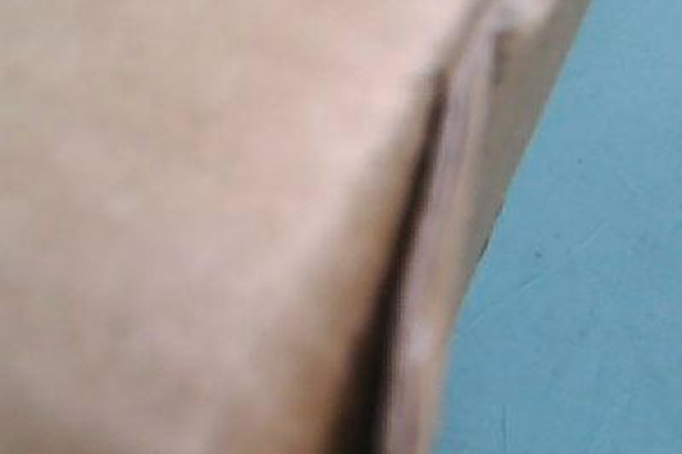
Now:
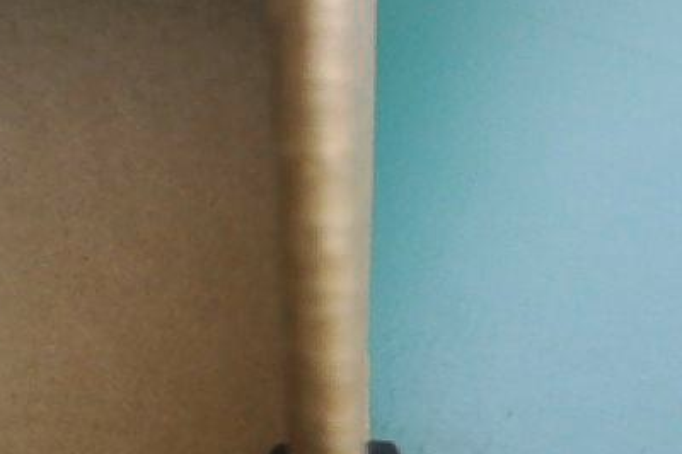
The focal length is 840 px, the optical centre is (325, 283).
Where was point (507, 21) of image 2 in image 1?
out of view
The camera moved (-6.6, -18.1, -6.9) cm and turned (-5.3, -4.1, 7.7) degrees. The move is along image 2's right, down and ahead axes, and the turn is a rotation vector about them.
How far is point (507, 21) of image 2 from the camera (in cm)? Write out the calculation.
Same point in image 1: out of view, so can't triangulate
Depth by eye ≈ 42.8 cm
